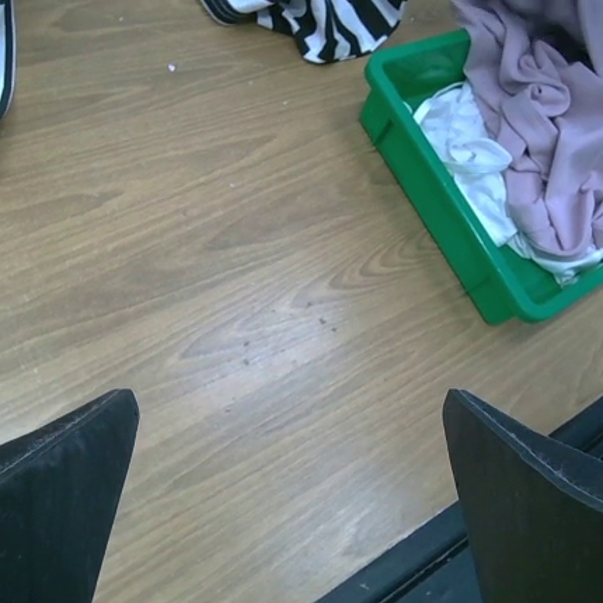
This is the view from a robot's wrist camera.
To get my fingers lined up with the green tray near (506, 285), which way and how far do I move sideways? I need it in cm. right: 14.9 cm
How far to go forward till I'm level with the white garment near (450, 118)? I need it in cm. roughly 39.0 cm
If I'm looking through this camera, how far away is the green tray? I need it in cm. roughly 40.2 cm
